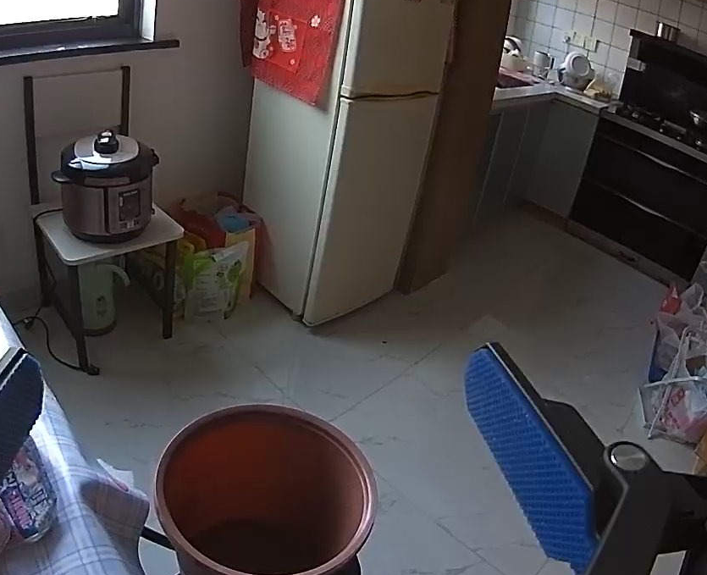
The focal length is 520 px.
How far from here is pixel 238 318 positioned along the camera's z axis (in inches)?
74.47

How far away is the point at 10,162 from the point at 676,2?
3689 millimetres

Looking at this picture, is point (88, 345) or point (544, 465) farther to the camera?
point (88, 345)

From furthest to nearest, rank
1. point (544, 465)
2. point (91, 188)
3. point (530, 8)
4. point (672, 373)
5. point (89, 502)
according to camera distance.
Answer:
point (530, 8)
point (672, 373)
point (91, 188)
point (89, 502)
point (544, 465)

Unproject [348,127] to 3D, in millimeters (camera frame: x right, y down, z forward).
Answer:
(-8, -469, 1493)

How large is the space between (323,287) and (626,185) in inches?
80.32

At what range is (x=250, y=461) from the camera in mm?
691

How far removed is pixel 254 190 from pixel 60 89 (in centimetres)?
80.1

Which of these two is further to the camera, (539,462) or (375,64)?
(375,64)

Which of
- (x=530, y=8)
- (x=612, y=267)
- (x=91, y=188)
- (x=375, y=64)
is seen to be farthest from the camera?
(x=530, y=8)

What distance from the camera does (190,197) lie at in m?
1.951

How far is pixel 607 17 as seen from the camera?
287.9cm

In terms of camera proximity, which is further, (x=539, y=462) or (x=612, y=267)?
(x=612, y=267)

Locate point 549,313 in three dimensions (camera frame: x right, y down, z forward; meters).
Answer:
(0.922, 0.147, 2.323)

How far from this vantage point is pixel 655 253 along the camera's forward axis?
2.752 m

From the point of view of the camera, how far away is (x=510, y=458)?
0.105m

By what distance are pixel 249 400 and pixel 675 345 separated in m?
1.725

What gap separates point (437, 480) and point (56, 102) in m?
1.638

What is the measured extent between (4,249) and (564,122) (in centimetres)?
297.7

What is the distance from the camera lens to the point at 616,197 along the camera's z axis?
111.20 inches

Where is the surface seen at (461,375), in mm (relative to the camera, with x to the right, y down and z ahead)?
(404, 329, 1883)

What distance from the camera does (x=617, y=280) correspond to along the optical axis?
8.857 ft

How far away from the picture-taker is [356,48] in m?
1.363
